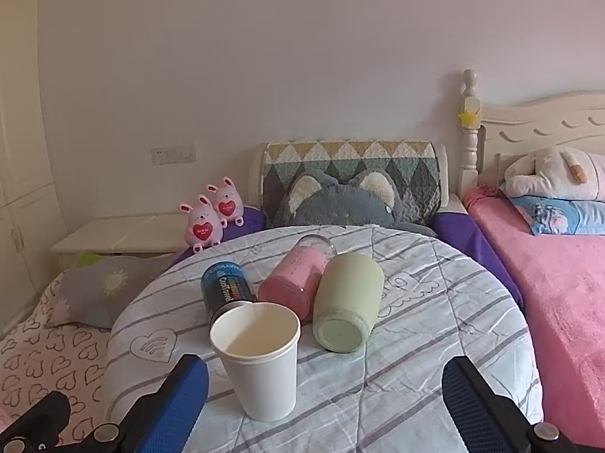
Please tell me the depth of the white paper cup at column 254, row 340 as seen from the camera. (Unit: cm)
29.2 centimeters

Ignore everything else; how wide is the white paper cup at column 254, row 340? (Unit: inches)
2.3 inches

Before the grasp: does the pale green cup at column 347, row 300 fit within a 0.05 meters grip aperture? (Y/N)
N

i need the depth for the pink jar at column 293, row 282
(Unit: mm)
411 millimeters

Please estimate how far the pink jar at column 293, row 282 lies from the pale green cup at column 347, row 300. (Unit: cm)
7.5 centimeters

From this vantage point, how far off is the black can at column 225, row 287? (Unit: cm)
39.8 centimeters

